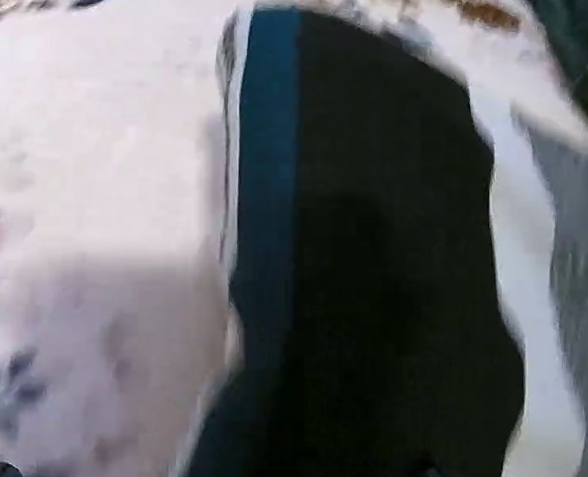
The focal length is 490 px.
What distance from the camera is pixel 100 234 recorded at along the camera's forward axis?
19.6 centimetres

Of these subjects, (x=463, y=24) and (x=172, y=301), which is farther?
(x=463, y=24)

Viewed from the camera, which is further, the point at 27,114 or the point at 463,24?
the point at 463,24

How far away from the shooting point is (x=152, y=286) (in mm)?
192

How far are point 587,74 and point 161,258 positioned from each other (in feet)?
1.582

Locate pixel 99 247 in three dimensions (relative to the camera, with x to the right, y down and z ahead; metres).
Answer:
(-0.080, 0.002, 0.193)

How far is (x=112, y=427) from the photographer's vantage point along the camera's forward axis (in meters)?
0.161

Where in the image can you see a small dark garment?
[359,342]

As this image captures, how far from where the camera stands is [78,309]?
0.178 meters

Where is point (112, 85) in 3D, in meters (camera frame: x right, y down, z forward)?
(-0.093, -0.085, 0.241)

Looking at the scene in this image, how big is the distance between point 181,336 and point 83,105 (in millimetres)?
132

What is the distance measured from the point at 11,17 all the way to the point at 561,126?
41.8 centimetres

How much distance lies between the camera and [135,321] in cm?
18.3

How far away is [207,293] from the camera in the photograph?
0.647ft

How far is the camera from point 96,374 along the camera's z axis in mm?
168

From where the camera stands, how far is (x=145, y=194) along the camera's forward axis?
211mm

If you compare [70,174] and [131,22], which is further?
[131,22]

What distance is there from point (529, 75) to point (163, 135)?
1.116 ft
